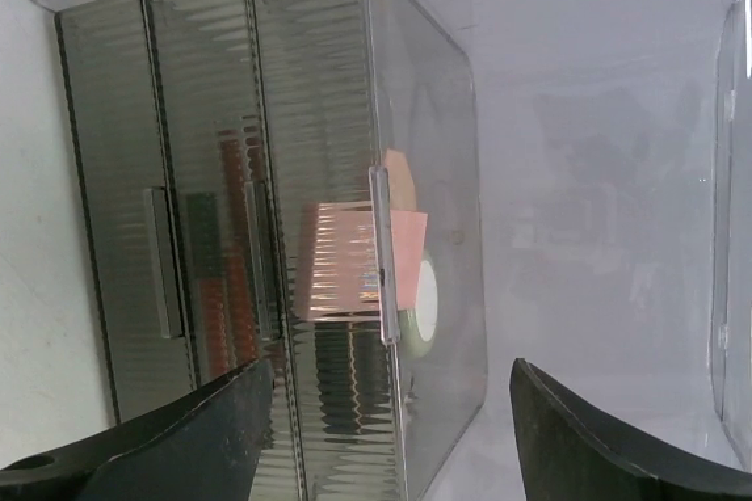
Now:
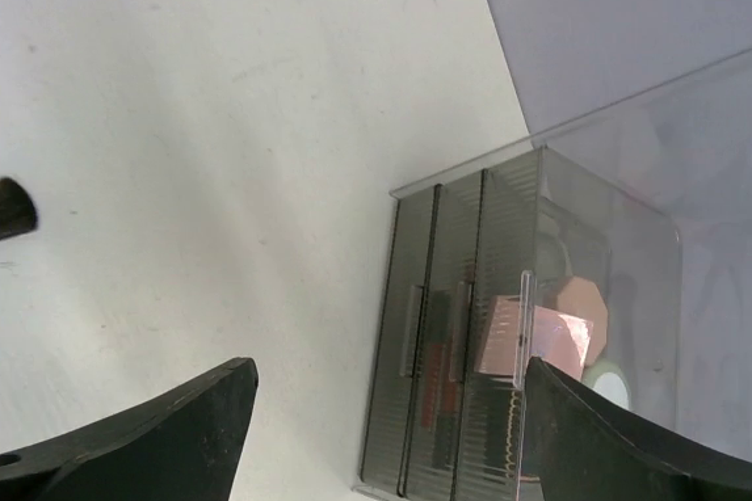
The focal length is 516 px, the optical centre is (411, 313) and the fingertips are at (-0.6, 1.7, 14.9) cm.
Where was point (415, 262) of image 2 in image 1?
[134, 142]
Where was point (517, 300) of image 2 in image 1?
[358, 212]
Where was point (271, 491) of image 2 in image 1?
out of view
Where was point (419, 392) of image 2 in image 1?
[201, 357]
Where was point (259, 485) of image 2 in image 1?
out of view
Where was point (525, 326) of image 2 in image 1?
[385, 254]
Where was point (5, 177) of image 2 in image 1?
out of view
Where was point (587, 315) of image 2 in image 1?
[404, 201]
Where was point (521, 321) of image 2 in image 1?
[378, 247]
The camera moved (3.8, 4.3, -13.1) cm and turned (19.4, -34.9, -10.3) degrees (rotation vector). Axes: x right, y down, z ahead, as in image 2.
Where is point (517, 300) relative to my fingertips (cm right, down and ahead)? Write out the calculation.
Match in image 1: (358, 212)
Lens distortion: small
Without the rotation = (358, 212) rotated by (-19.4, 34.9, 10.3) degrees = (703, 415)
Shift in x = 703 − 517 = 186 px
Pixels from centre = 703 − 411 = 292 px
Depth = (focal length × move right − pixels from centre × move ahead) ÷ shift = (516 × 3.8 − 292 × (-13.1)) ÷ 186 = (1960.8 − (-3825.2)) ÷ 186 = 5786 ÷ 186 = 31.1 cm
Right of the camera = (x − centre x) × depth ÷ focal length = (517 − 411) × 31.1 ÷ 516 = 6.4 cm
Down from the camera = (y − centre y) × depth ÷ focal length = (300 − 313) × 31.1 ÷ 516 = -0.8 cm
From the fingertips = (right, down, depth) − fingertips = (6.4, -0.8, 31.1) − (-0.6, 1.7, 14.9) = (7.0, -2.5, 16.2) cm
Between the fingers? no
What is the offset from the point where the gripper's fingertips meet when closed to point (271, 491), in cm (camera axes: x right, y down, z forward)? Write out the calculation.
Match in image 1: out of view, so can't triangulate
Depth ≈ 36.4 cm
Right of the camera ≈ -10.0 cm
Down from the camera ≈ 12.7 cm
From the fingertips = (right, down, depth) − fingertips = (-10.0, 12.7, 36.4) − (-0.6, 1.7, 14.9) = (-9.4, 11.0, 21.5) cm
Between the fingers? no
